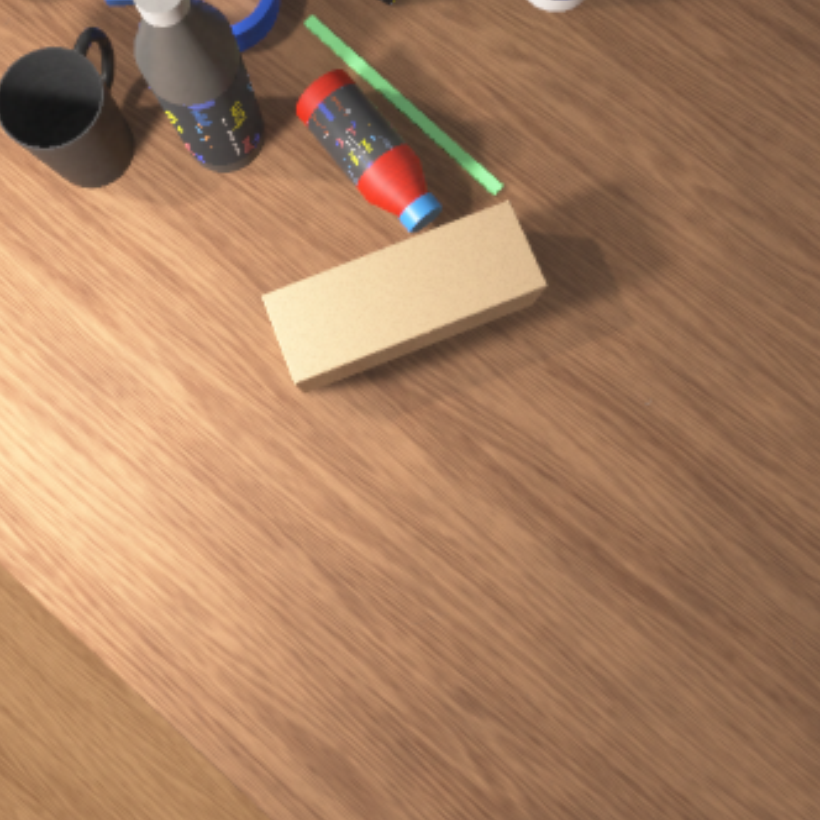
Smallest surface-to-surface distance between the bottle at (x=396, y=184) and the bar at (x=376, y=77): 2.0 cm
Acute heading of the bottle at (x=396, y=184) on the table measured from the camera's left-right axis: 52°
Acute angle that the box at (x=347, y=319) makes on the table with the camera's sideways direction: 22°
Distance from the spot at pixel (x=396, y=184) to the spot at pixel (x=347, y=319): 10.9 cm
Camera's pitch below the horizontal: 85°
